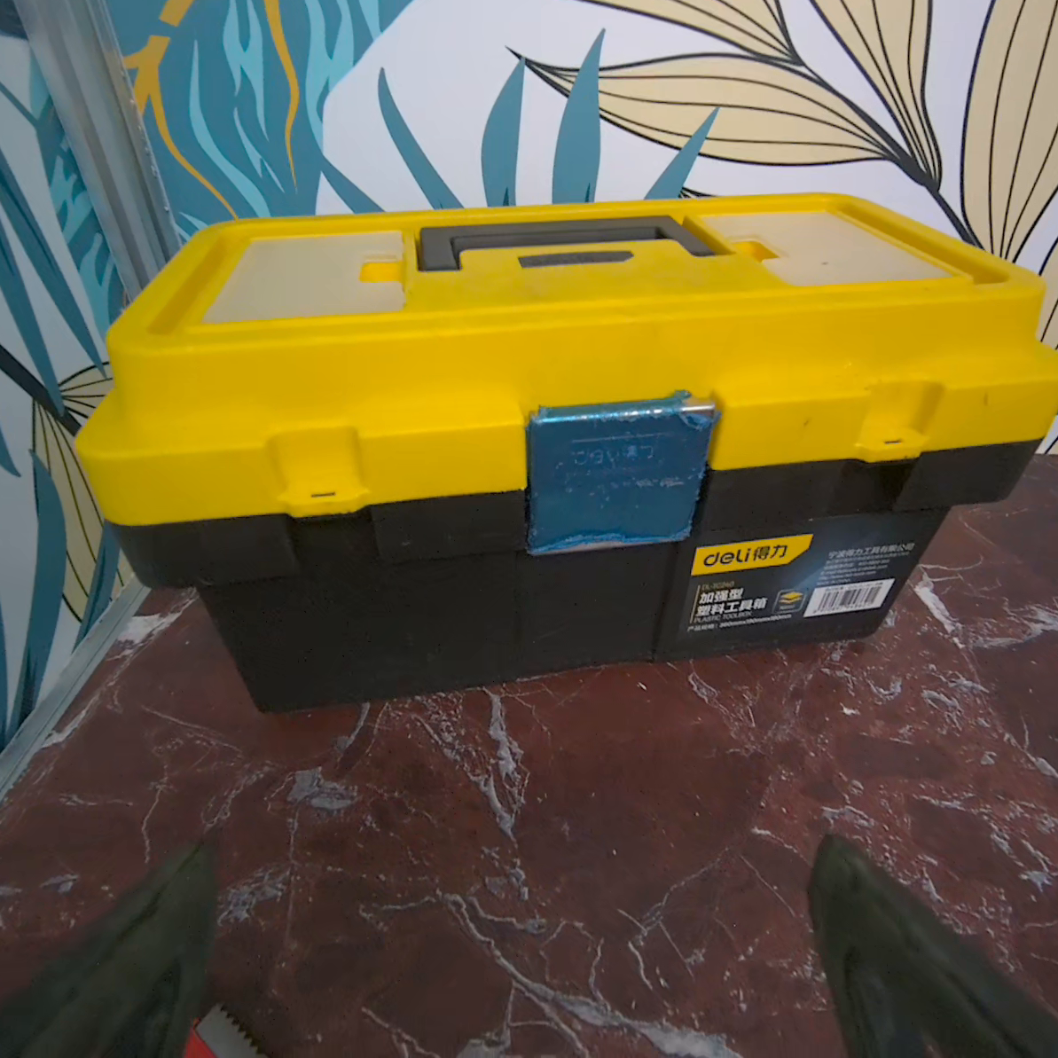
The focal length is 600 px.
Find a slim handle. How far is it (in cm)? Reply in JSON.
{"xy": [444, 243], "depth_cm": 26.9}
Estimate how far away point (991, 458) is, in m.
0.234
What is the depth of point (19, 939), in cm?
22.6
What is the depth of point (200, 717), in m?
0.295
